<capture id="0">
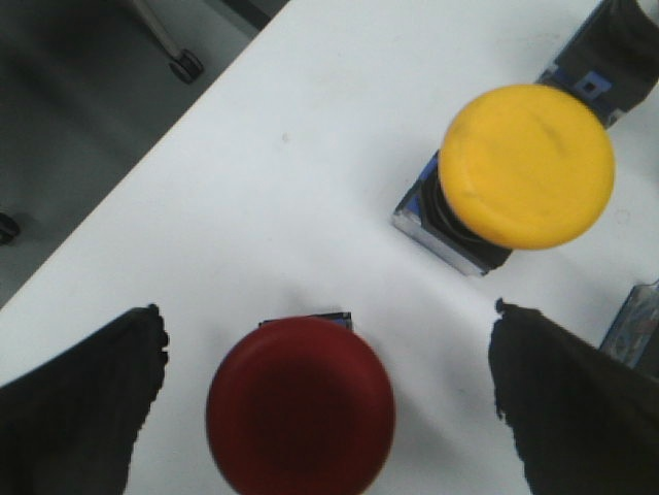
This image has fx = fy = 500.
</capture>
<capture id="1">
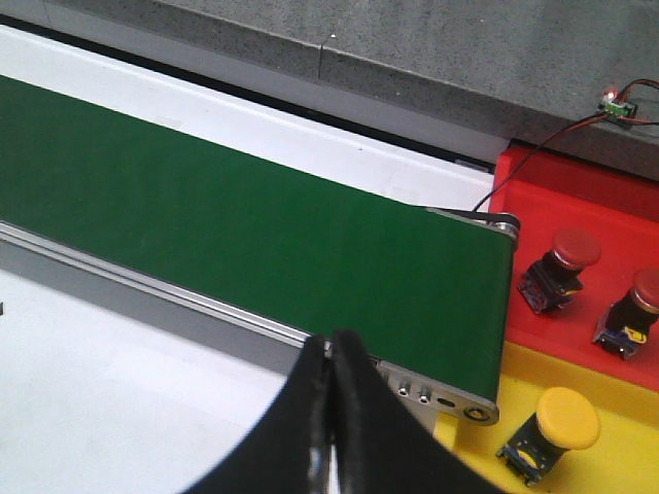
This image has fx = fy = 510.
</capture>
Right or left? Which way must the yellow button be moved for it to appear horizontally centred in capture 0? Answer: Left
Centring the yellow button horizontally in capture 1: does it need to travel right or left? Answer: Left
